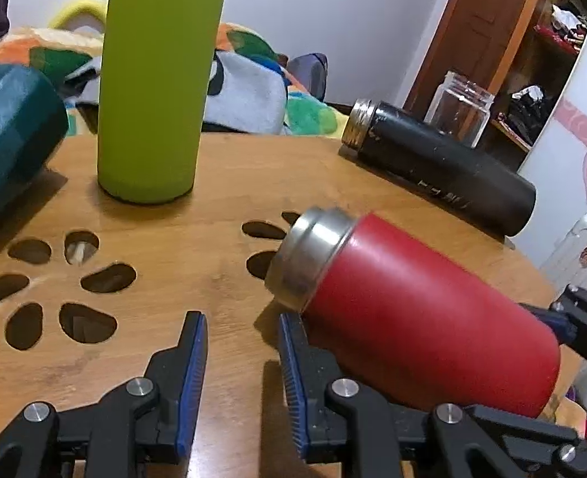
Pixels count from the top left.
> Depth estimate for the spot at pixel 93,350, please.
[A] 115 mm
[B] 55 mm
A
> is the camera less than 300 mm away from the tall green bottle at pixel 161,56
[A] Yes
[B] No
A
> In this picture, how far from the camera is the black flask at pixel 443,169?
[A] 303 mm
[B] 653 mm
A
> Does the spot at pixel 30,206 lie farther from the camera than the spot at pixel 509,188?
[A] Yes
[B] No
B
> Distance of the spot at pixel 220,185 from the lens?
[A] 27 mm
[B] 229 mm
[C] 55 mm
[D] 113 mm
B
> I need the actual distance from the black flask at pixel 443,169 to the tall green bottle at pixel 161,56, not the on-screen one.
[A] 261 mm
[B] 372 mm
A
